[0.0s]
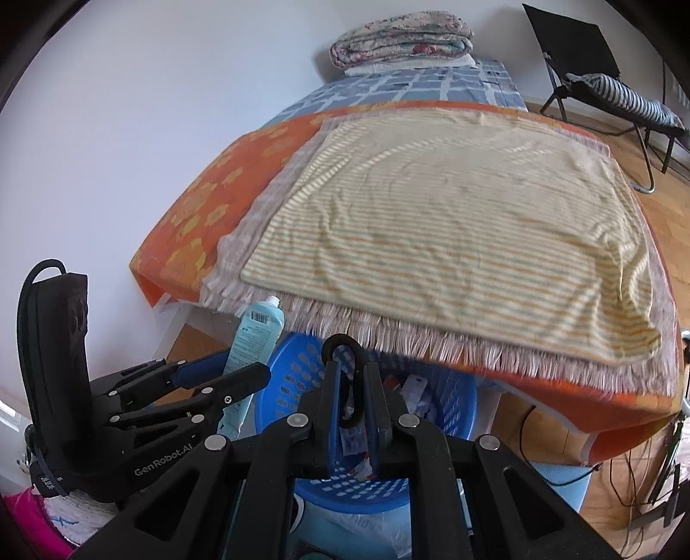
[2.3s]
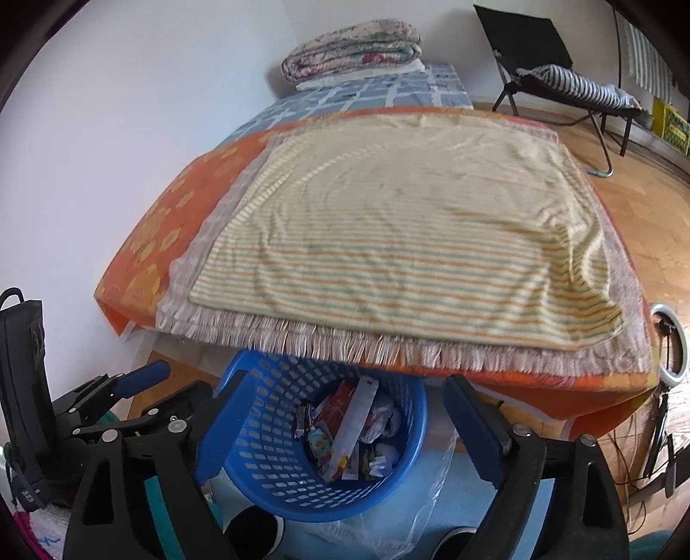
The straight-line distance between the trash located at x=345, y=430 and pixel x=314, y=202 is 36.5 centimeters.
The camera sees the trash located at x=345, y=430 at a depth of 41.2 centimeters.
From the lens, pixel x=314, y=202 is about 35.1 centimeters away.
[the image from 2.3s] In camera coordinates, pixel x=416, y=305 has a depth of 23.3 centimeters.
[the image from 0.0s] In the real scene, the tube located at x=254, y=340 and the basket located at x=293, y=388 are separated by 20.1 centimeters, point to point.
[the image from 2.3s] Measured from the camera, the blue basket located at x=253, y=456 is 29.5 centimeters away.
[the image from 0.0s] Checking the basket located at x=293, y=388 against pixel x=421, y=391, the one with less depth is the basket located at x=293, y=388.
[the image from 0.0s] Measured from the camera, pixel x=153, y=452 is 7.5 centimeters away.
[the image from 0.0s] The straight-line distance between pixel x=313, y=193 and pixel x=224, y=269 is 17.4 centimeters.
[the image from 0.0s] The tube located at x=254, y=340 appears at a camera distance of 18.2 centimeters.
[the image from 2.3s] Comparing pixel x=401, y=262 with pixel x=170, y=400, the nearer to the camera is pixel x=170, y=400.
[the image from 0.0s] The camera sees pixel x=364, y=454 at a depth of 41.8 centimeters.
